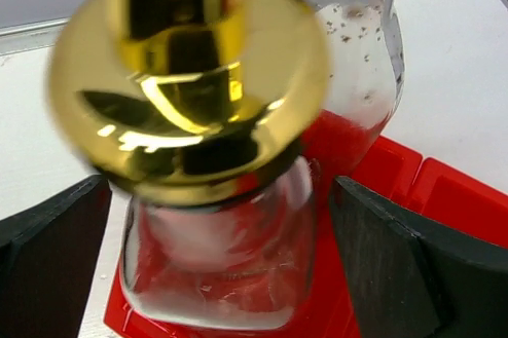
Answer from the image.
How far must the end effector move forward until its tips are level with the red tray @ (x=467, y=222)?
3.3 centimetres
Is it a move to the right to line the TCP up with the red tray @ (x=467, y=222)?
yes
